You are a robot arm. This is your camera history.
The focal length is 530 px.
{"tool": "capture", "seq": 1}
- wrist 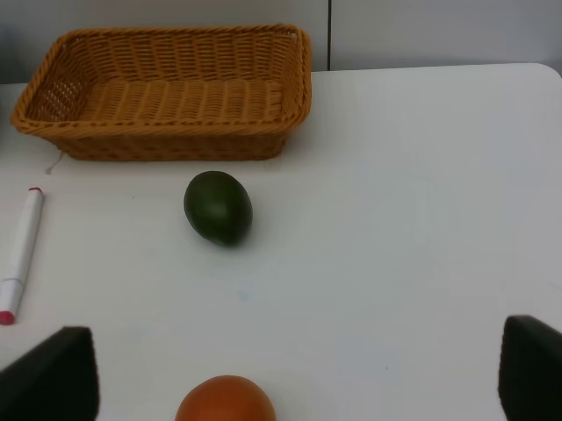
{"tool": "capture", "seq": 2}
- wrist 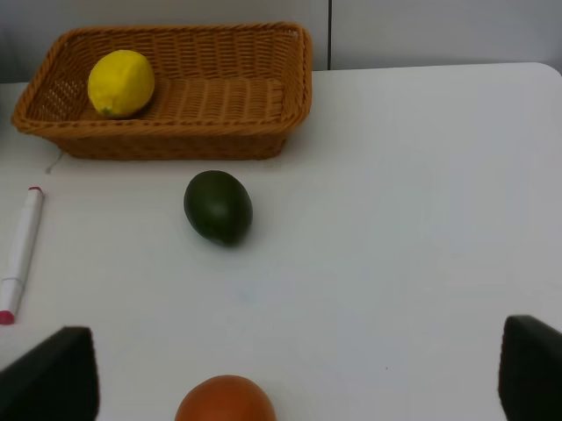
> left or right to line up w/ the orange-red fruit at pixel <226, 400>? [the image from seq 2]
Left
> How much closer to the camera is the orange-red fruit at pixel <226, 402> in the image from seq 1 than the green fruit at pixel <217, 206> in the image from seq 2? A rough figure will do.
5 in
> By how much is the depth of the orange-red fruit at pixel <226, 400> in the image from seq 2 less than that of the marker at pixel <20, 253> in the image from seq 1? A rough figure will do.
6 in
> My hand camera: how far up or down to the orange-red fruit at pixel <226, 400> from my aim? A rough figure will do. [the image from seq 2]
Down by 6 in
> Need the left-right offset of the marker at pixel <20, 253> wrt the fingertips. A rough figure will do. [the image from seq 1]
Left by 9 in
